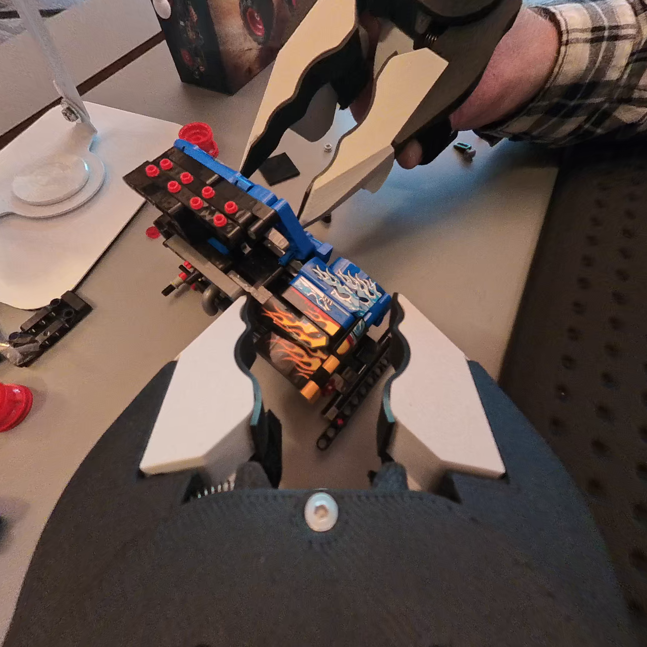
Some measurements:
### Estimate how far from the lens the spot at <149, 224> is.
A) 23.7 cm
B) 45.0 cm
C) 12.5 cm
A

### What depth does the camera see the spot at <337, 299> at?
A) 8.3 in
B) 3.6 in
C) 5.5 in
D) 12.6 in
C

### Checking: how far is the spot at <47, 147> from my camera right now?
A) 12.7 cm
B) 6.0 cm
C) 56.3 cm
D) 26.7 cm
D

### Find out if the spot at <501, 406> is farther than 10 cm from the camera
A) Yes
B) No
B

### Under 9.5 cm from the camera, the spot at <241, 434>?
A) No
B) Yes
B

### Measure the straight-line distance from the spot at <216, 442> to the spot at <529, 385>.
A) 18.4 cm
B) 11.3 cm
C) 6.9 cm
A

